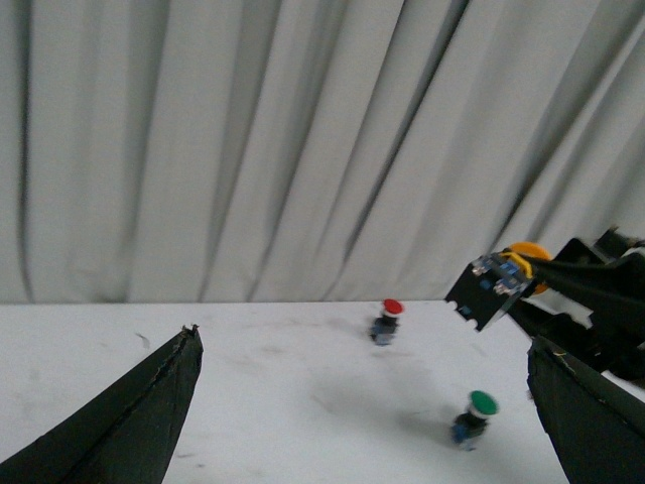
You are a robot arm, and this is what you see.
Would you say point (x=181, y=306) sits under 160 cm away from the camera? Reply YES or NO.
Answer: YES
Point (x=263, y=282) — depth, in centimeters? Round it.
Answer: 68 cm, roughly.
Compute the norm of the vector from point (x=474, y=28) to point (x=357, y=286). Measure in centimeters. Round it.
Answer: Around 46 cm.
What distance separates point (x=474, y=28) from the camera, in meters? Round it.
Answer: I'd estimate 0.56 m.
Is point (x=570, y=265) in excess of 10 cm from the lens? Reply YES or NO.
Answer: YES
